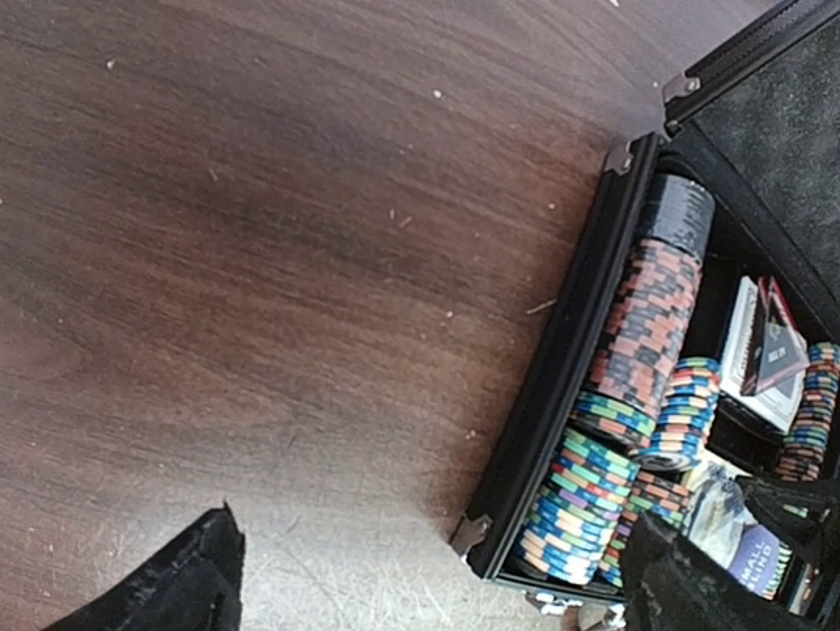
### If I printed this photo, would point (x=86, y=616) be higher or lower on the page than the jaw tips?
lower

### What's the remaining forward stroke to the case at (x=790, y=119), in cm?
15.5 centimeters

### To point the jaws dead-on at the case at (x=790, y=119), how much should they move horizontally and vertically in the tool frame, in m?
right by 0.172 meters, up by 0.069 meters

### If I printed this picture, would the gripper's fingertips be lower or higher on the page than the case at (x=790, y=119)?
lower

